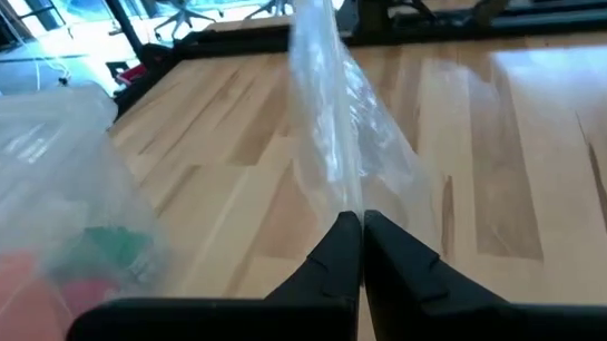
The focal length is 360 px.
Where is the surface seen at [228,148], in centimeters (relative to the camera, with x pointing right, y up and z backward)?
(-9.0, 2.6, -44.0)

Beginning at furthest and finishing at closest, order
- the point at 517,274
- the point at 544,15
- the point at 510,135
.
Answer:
the point at 544,15 > the point at 510,135 > the point at 517,274

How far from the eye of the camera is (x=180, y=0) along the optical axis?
11.317 ft

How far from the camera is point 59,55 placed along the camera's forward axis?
12.753 ft

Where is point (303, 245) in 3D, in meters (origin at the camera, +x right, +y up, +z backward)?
(0.000, -0.064, -0.309)

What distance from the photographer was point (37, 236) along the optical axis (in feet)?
0.696

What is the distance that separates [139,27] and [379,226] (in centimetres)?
406.7

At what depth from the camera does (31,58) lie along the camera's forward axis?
3984 mm

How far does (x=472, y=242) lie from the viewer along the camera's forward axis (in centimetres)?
27.5

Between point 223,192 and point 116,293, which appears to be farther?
point 223,192

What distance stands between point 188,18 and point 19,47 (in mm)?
2485

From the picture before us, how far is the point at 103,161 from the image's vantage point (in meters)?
0.251

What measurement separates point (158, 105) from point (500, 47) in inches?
20.05

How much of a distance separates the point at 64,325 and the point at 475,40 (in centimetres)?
56.1

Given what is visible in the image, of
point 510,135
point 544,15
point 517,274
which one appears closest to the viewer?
point 517,274

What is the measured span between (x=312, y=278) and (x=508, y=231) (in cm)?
26.5

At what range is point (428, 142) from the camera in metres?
0.371

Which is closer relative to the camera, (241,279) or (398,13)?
(241,279)

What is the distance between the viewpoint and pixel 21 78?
3564 millimetres

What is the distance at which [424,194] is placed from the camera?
0.322m

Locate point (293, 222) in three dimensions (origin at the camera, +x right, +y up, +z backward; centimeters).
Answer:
(-0.9, -4.7, -33.1)

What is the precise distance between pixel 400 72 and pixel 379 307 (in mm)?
451
